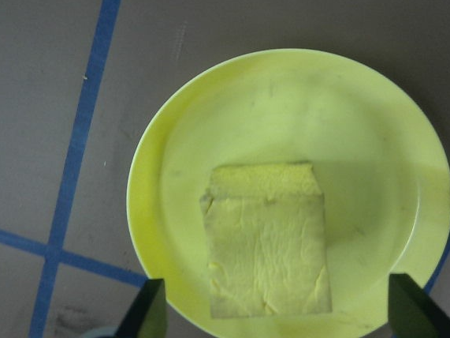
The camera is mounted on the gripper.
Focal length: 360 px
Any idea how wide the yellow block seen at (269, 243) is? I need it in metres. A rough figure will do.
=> Best guess: 0.05 m.
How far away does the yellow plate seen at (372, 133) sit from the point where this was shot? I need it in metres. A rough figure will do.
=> Somewhere near 0.21 m.
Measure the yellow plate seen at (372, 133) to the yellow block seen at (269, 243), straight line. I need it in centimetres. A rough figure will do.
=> It's about 9 cm.
